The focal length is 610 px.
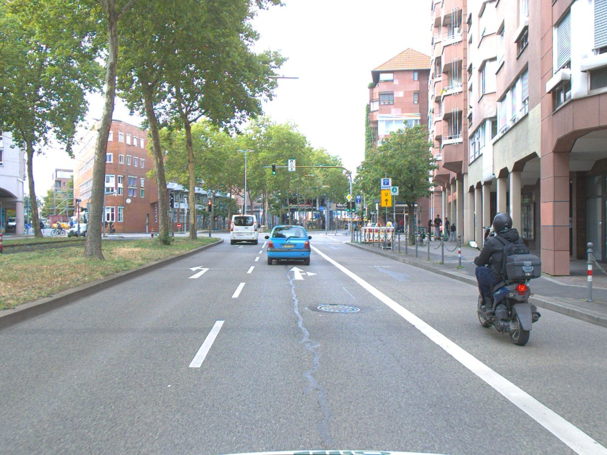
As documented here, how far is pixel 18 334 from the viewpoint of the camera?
26.0ft

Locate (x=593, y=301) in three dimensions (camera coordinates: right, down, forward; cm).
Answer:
(525, 128, 1105)

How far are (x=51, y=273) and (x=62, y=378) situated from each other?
30.2ft

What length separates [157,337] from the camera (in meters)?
8.04

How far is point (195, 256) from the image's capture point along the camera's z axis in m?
24.9

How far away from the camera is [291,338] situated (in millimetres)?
8034

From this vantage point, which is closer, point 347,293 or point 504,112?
point 347,293

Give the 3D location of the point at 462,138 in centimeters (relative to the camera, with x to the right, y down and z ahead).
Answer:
(972, -520, 3728)

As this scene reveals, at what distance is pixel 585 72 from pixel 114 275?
11.9 meters

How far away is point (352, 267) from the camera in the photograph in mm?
20412

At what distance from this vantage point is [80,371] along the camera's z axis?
6.15 metres

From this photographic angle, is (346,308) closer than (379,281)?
Yes

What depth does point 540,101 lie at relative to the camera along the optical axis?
18153 mm

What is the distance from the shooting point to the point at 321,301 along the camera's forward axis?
11.7 meters

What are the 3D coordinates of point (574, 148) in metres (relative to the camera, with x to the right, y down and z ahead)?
(6.99, -1.94, 15.75)

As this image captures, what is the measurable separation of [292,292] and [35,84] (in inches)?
1393

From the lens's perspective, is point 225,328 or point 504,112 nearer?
point 225,328

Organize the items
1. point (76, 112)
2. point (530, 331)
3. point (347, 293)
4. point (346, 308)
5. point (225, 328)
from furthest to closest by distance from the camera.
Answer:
1. point (76, 112)
2. point (347, 293)
3. point (346, 308)
4. point (225, 328)
5. point (530, 331)

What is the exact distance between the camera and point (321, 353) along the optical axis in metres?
7.08

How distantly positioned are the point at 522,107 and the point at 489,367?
643 inches

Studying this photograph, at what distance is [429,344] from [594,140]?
10.2 m

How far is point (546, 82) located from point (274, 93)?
27.4 m

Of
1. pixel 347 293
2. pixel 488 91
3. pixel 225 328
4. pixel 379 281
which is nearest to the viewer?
pixel 225 328
